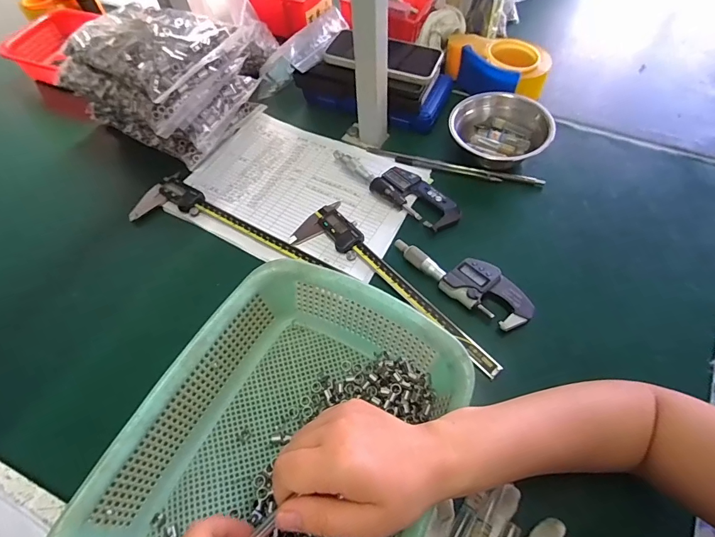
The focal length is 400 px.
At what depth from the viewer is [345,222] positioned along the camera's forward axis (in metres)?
0.491

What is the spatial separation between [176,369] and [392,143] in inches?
17.23

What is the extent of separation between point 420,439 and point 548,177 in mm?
400

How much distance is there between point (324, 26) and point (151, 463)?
57.5cm

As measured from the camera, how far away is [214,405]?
37.8 centimetres

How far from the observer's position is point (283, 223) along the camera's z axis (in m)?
0.507

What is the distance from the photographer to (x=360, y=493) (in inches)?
9.26

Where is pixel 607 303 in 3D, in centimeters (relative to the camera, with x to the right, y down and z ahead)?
(26.8, 3.7, 43.0)

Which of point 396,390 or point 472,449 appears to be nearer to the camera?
point 472,449

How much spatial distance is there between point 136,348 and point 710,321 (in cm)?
59.8

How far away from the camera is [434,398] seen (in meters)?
0.359

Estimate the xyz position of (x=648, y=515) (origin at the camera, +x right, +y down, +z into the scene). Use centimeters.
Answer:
(24.0, 20.4, 33.1)

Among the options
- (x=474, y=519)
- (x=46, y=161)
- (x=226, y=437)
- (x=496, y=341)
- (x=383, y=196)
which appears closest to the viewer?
(x=474, y=519)

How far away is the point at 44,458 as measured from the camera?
37.9cm

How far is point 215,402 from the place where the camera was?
380 mm

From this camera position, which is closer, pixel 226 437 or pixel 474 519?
pixel 474 519

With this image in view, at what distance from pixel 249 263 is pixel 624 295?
0.422m

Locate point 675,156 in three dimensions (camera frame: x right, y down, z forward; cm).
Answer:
(42.4, -14.9, 53.5)

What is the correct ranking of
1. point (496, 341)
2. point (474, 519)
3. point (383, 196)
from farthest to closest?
point (383, 196) → point (496, 341) → point (474, 519)

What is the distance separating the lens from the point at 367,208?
1.696 ft

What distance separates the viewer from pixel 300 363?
1.330ft

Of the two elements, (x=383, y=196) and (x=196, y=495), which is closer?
(x=196, y=495)

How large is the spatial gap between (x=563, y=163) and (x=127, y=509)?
59.3 cm
